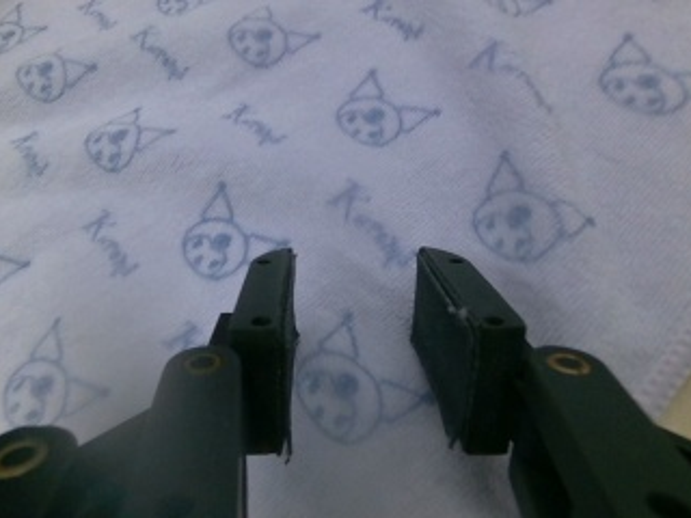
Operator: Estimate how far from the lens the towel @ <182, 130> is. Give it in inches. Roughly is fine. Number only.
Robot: 6
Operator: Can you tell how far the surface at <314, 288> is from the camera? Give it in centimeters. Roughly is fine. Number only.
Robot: 12
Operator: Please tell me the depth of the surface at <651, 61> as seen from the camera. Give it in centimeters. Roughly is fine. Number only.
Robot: 14
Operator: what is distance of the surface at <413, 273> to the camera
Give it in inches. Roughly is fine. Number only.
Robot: 5
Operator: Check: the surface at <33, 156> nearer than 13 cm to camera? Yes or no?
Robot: No.
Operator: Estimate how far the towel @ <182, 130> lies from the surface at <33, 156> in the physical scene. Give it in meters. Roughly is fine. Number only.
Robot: 0.06
